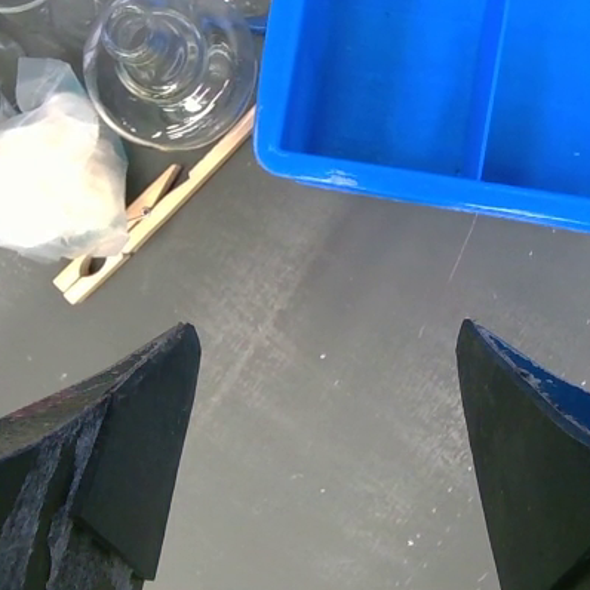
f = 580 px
In the picture, if the wad @ column 46, row 180 slid a little to the left, would the sideways gap between the wad @ column 46, row 180 and the thin wooden stick @ column 157, row 217 widen?
yes
If a robot mixed up left and right and fetched what it thought was the left one of the wad @ column 46, row 180 and the thin wooden stick @ column 157, row 217 in this image, which would it bring, the thin wooden stick @ column 157, row 217 or the wad @ column 46, row 180?
the thin wooden stick
